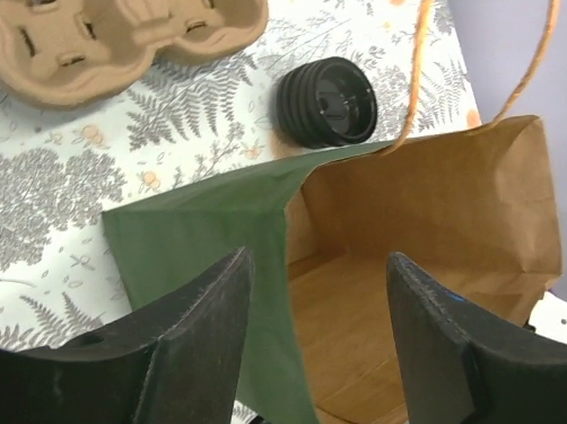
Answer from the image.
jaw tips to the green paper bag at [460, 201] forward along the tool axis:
0.135 m.
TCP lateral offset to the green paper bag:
0.105 m right.
